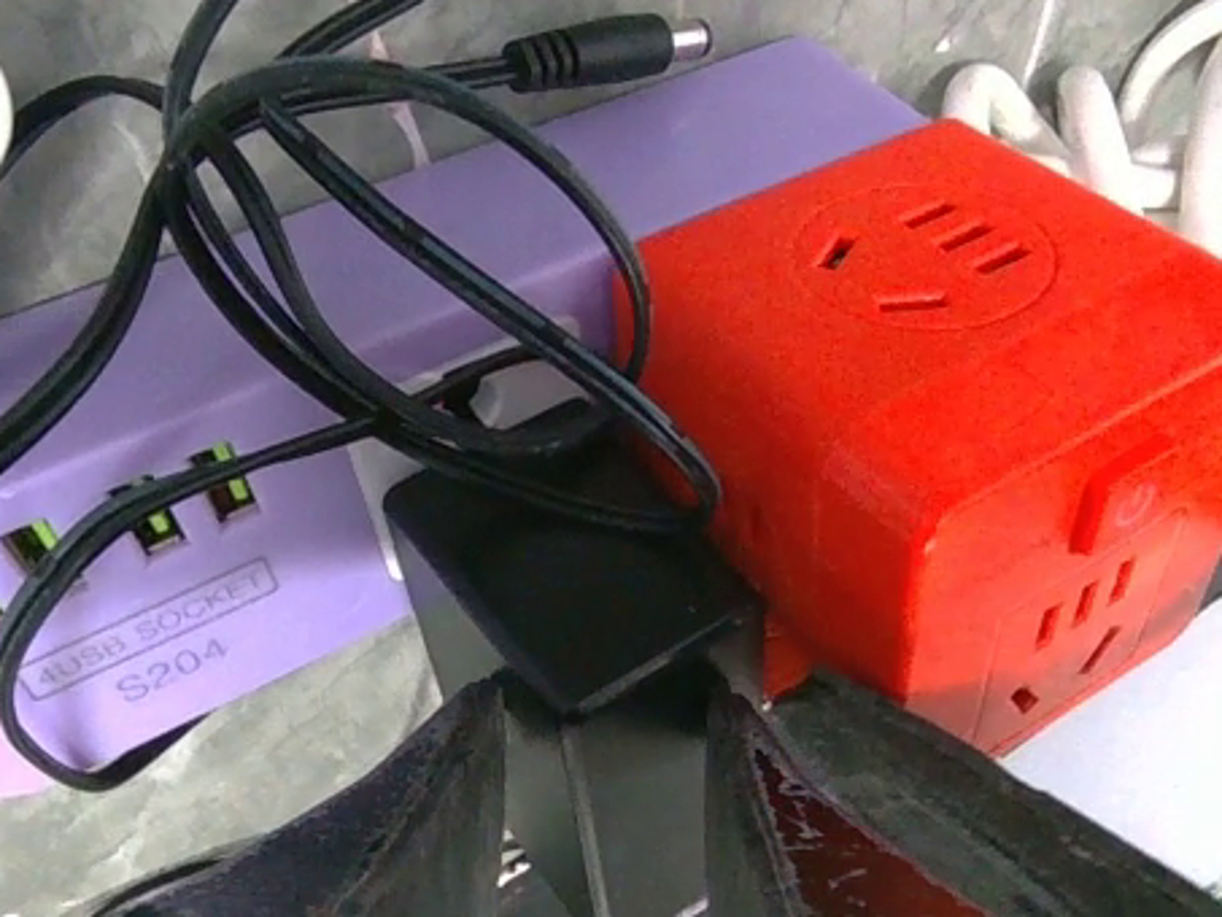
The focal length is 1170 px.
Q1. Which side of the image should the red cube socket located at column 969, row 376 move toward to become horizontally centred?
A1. Left.

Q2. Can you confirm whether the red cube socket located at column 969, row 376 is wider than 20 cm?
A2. Nope.

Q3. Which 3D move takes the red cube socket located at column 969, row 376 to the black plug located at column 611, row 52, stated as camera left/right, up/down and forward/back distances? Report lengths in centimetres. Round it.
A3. Left by 4 cm; up by 5 cm; forward by 3 cm.

